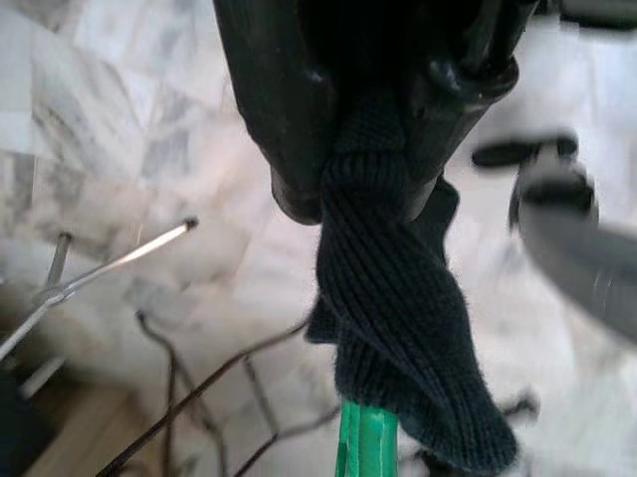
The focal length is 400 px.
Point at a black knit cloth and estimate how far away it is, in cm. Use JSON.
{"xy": [390, 308], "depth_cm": 5.6}
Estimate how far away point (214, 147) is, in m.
0.953
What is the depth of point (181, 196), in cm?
103.6
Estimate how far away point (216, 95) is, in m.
0.892
